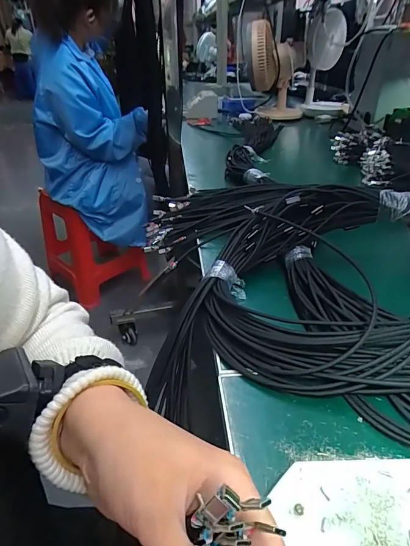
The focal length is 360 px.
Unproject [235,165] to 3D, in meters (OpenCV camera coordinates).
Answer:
(0.067, -0.237, 0.790)

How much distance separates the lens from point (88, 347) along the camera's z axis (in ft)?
0.850

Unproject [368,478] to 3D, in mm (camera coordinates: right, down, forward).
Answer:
(108, 135, 235)

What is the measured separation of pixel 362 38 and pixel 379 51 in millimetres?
115

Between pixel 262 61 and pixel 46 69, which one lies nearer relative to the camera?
pixel 46 69

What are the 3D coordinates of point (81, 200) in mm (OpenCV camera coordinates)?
(-503, -297, 1460)

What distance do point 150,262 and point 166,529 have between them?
5.713 feet

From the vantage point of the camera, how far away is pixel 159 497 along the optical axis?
151 mm

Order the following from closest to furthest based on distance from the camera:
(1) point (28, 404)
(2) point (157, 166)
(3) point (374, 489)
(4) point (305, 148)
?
1. (1) point (28, 404)
2. (3) point (374, 489)
3. (4) point (305, 148)
4. (2) point (157, 166)

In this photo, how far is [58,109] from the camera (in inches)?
49.84

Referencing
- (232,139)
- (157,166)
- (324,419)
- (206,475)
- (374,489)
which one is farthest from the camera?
(157,166)

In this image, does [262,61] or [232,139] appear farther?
[262,61]

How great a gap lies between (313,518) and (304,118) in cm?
151.4

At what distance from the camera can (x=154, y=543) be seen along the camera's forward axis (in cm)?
14.3

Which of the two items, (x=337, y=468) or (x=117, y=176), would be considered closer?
(x=337, y=468)

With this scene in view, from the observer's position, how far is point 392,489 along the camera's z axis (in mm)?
230

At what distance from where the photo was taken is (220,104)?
1.588m

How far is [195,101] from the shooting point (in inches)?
64.01

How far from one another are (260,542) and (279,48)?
149.9cm

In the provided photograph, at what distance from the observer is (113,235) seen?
1.582 m

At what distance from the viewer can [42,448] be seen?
0.196 meters

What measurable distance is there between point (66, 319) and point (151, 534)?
19.4 cm

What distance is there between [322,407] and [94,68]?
1.422 metres
